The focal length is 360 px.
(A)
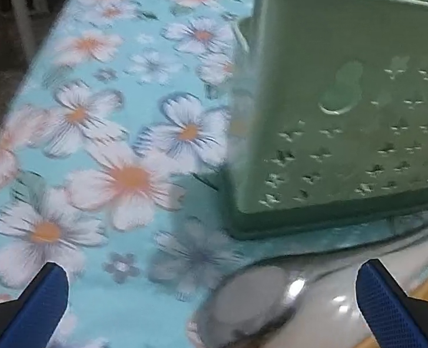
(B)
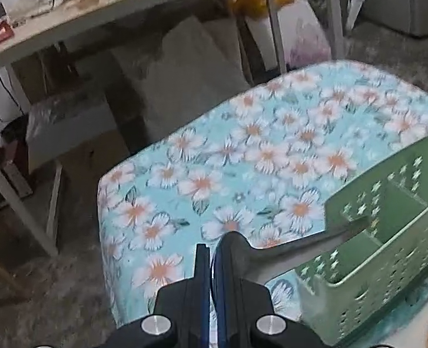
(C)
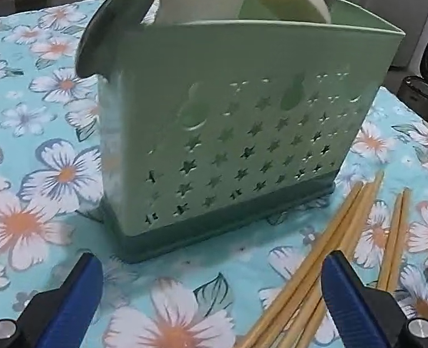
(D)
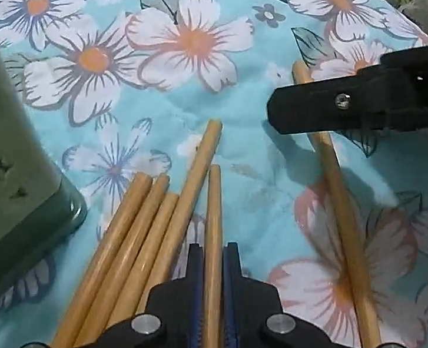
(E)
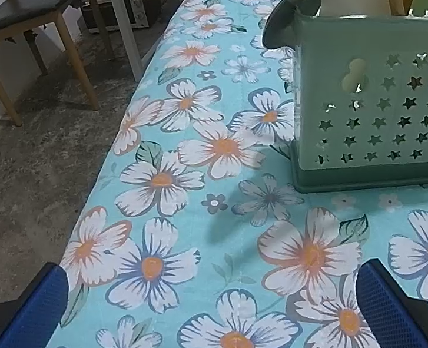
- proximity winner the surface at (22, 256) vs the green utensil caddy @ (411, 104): green utensil caddy @ (411, 104)
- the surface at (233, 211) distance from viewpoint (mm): 259
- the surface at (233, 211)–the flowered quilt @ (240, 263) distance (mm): 42
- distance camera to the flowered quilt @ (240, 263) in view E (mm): 231
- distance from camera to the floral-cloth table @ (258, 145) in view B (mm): 564
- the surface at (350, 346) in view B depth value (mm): 305
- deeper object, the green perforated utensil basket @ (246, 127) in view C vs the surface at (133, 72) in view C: green perforated utensil basket @ (246, 127) in view C
